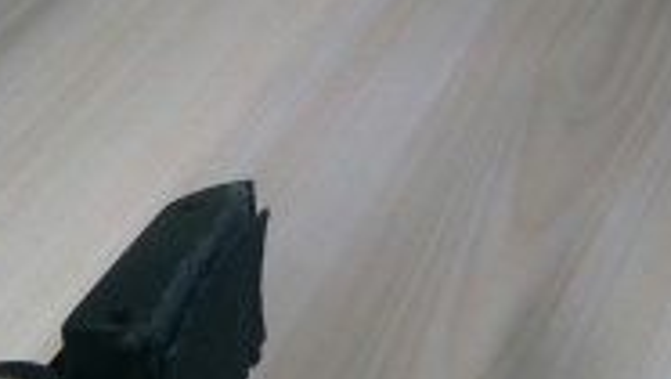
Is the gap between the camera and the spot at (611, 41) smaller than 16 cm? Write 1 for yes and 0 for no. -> 0
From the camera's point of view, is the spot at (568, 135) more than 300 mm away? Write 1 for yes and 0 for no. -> 0
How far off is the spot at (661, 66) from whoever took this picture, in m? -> The estimated depth of the spot at (661, 66) from the camera is 0.211 m.
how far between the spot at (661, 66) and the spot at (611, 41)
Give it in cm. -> The 3D distance between the spot at (661, 66) and the spot at (611, 41) comes to 1.6 cm.
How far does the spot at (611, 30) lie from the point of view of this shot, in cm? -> Seen from the camera, the spot at (611, 30) lies at a depth of 22.0 cm.
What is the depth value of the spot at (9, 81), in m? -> The spot at (9, 81) appears at a camera distance of 0.221 m.
